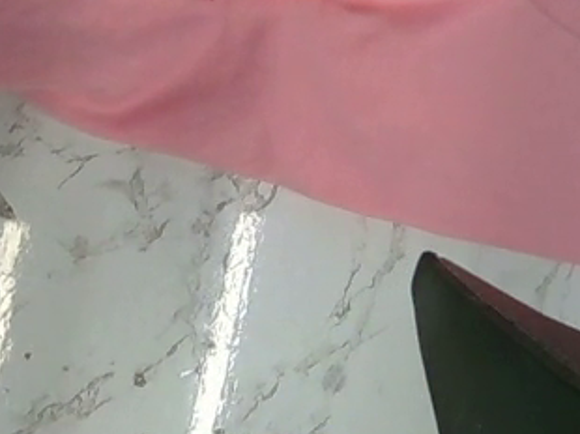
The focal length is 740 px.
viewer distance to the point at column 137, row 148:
25.1cm.
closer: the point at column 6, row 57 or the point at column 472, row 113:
The point at column 6, row 57.
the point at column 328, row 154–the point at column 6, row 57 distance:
13.7cm.
